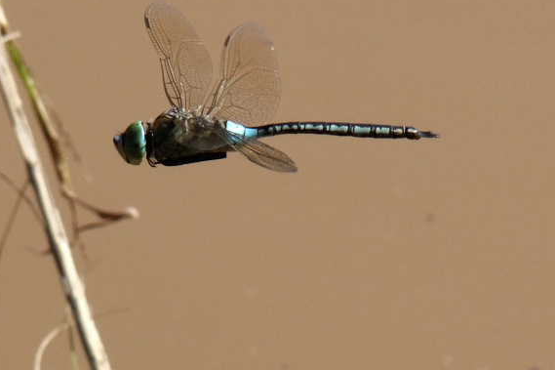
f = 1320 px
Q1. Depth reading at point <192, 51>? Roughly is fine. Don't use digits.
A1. twenty-nine centimetres

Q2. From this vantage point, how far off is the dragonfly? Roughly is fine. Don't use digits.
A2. twenty-nine centimetres

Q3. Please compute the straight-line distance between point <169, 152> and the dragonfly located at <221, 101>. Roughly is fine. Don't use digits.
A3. three centimetres

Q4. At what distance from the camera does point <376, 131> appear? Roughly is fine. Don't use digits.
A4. thirty centimetres

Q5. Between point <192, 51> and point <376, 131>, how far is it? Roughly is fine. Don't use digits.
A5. five centimetres

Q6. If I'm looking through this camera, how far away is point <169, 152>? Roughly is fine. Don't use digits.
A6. twenty-seven centimetres

